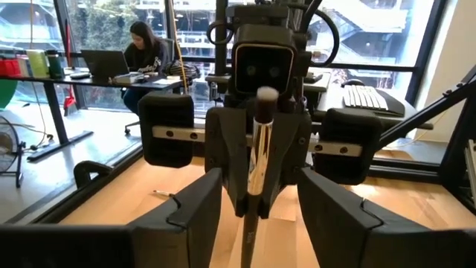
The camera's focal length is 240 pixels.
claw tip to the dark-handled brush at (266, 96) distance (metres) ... 0.04
